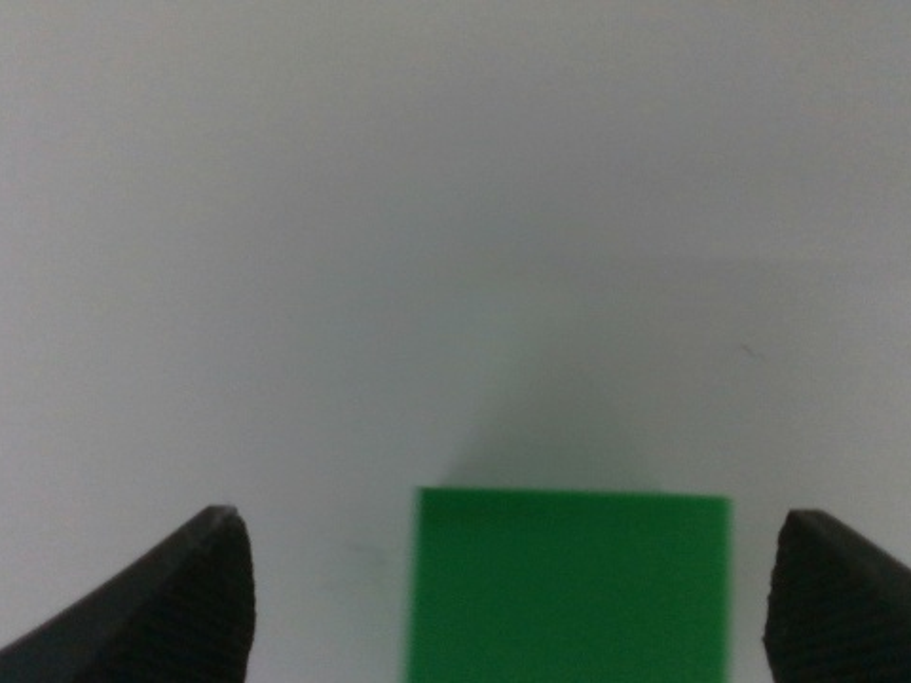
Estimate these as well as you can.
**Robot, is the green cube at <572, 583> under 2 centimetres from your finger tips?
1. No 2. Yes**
1.

